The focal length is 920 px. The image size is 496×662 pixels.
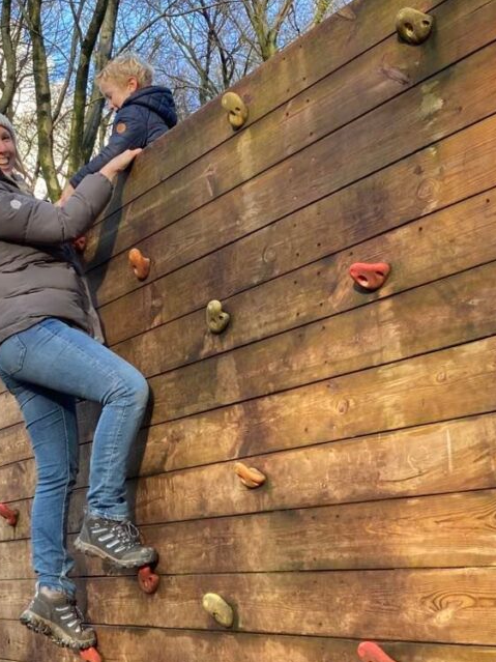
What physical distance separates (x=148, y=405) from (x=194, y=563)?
60cm

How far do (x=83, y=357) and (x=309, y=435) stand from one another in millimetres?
1004

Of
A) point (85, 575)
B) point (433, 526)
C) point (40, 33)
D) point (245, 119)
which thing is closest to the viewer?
point (433, 526)

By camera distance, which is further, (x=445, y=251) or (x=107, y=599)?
(x=107, y=599)

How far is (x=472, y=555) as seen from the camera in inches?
83.3

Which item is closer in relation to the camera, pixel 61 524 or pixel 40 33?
pixel 61 524

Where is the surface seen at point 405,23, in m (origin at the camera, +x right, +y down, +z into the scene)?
(0.38, -0.76, 2.39)

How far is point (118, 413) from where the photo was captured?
3.13 meters

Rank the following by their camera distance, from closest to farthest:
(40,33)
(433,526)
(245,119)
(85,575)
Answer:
1. (433,526)
2. (245,119)
3. (85,575)
4. (40,33)

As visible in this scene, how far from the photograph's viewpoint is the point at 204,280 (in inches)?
122

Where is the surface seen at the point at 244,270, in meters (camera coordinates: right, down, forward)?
(-0.01, -0.19, 2.91)

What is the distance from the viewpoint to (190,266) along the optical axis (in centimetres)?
318

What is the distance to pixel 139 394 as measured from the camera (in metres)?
3.16

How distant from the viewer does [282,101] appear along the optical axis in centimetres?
286

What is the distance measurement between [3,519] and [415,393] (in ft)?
8.66

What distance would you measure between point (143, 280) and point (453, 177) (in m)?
1.45

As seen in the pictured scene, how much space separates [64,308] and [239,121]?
0.94m

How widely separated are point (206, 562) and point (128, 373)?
0.71 meters

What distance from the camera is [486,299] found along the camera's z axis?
2.15 metres

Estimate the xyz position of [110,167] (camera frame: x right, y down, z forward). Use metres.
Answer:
(-0.52, -0.62, 3.49)

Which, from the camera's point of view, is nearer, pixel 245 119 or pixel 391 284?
pixel 391 284

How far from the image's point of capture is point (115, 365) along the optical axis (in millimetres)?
3197

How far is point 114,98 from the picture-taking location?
12.2 ft
